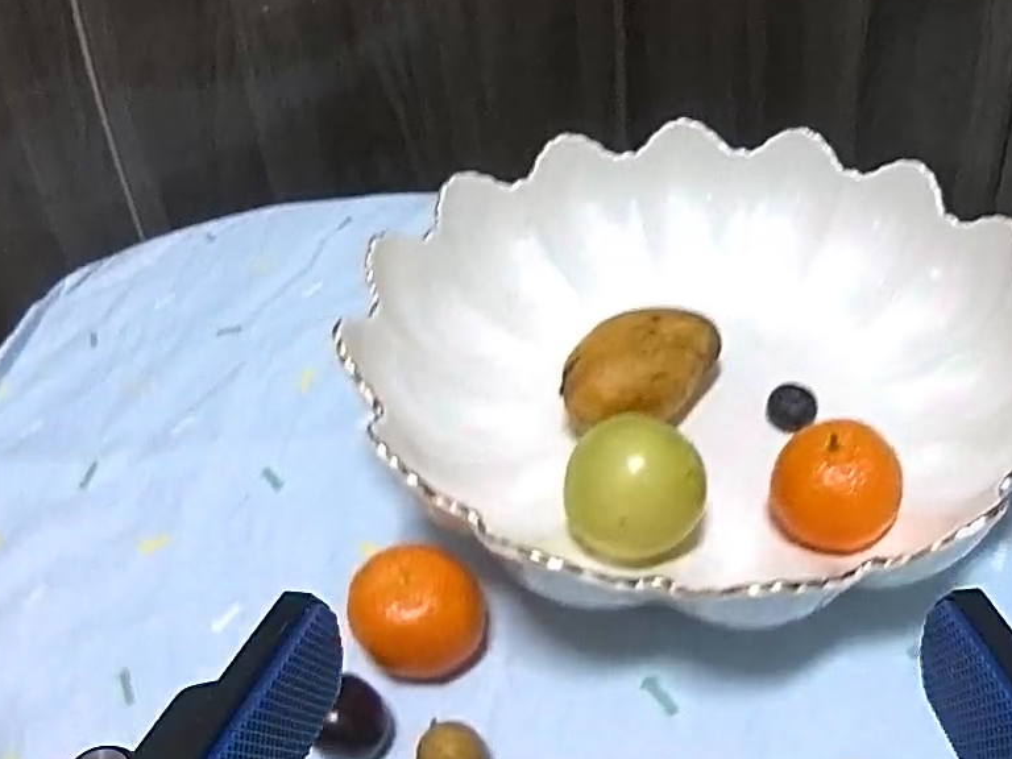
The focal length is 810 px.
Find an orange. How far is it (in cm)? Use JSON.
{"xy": [833, 473], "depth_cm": 26.3}
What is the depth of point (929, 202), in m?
0.36
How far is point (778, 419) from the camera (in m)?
0.33
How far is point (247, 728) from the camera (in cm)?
7.9
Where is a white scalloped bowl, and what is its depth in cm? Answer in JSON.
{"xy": [841, 282], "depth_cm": 38.5}
